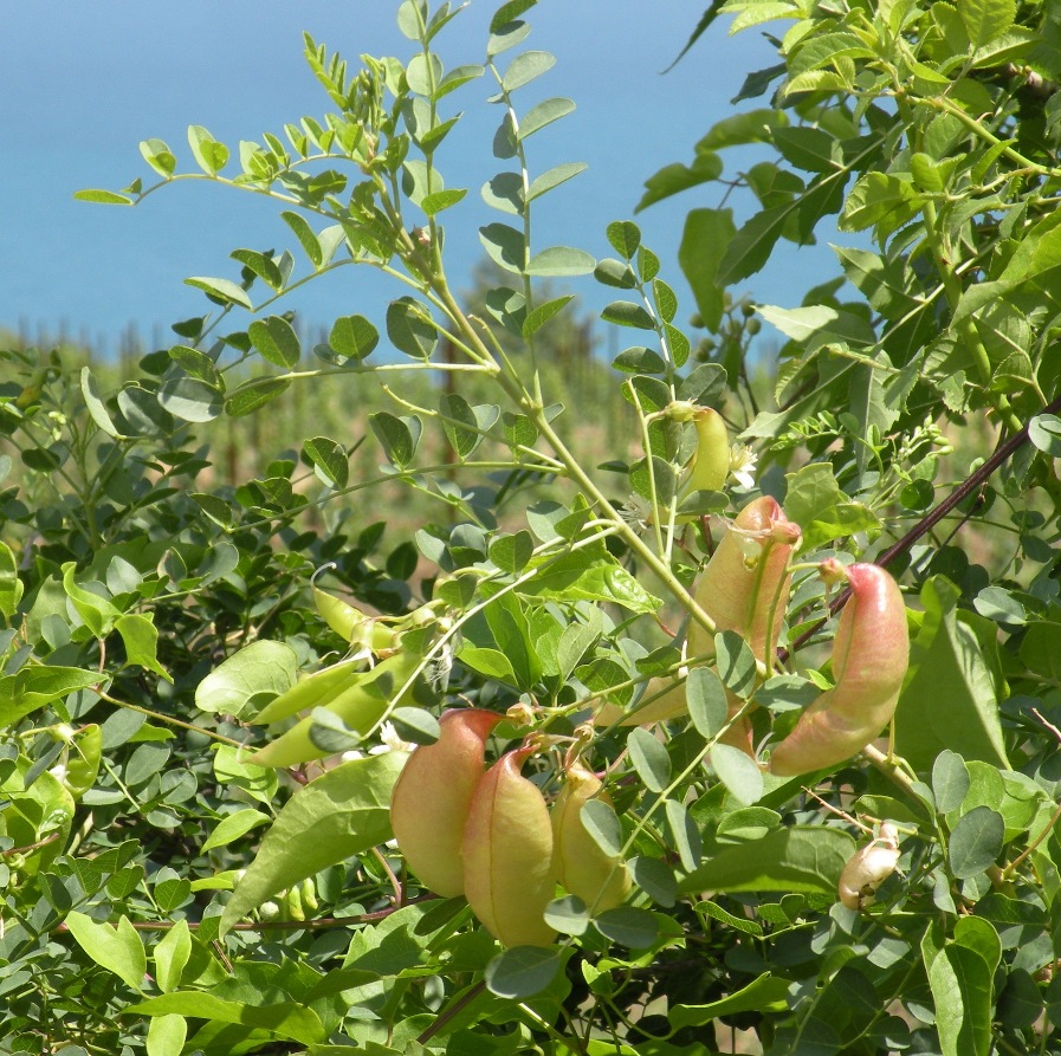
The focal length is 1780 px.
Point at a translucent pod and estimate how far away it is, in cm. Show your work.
Location: (737, 602)
Endpoints: (683, 713), (777, 503)
Size in pixels = √((777 − 683)² + (713 − 503)²) = 230 px
Actual size ≈ 6.6 cm
Depth = focal length × actual size ÷ size in pixels = 1780 × 6.6 ÷ 230 = 51.1 cm
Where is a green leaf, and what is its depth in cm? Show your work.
Location: (239, 1014)
Endpoints: (125, 1009), (327, 1032)
Size in pixels = √((327 − 125)² + (1032 − 1009)²) = 203 px
Actual size ≈ 6.3 cm
Depth = focal length × actual size ÷ size in pixels = 1780 × 6.3 ÷ 203 = 55.2 cm
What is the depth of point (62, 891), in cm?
63.6
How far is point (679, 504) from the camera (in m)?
0.542
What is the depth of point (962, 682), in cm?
55.8
